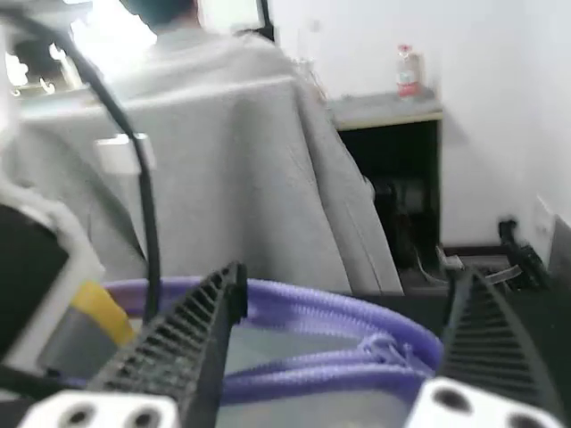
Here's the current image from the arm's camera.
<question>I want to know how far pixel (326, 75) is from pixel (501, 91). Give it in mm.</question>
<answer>691 millimeters</answer>
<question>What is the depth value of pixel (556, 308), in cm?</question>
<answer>37.7 centimeters</answer>
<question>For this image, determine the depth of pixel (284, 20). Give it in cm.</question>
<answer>169.0 centimeters</answer>
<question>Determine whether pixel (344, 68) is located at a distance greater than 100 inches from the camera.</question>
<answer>nope</answer>
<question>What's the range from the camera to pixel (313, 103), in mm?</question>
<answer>521 millimeters</answer>
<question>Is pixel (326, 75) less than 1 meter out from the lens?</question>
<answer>nope</answer>
